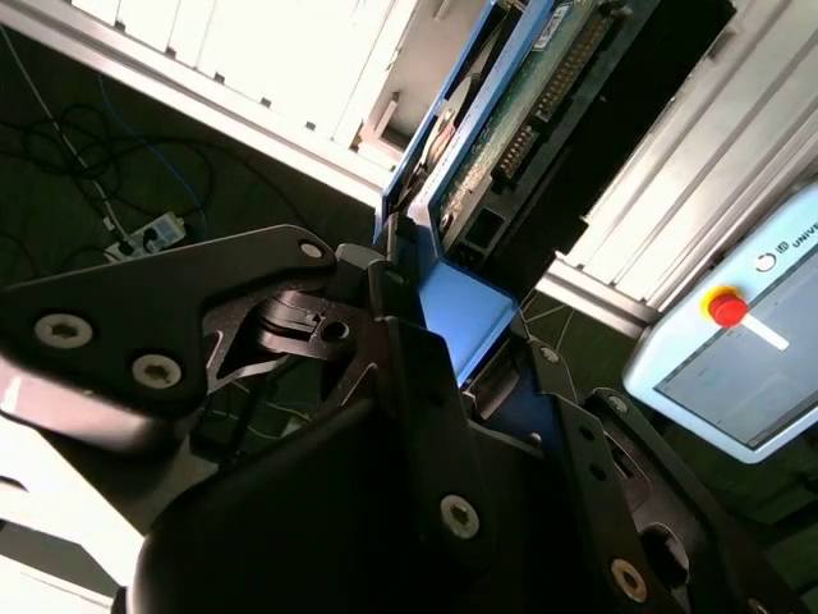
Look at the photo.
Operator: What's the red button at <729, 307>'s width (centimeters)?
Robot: 2.9 centimeters
